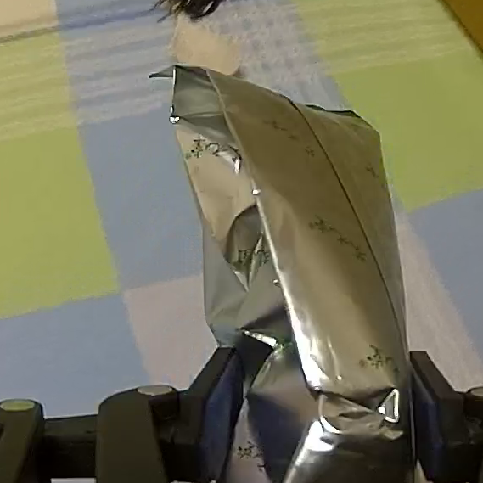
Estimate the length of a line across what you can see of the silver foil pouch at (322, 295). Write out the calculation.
Actual span ~ 4.3 cm
Edge pixels: (205, 309), (401, 287)
Span in the image = sqrt((401 - 205)**2 + (309 - 287)**2) = 197 px
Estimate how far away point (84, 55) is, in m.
0.328
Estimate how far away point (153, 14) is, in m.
0.354
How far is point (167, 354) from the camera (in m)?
0.255
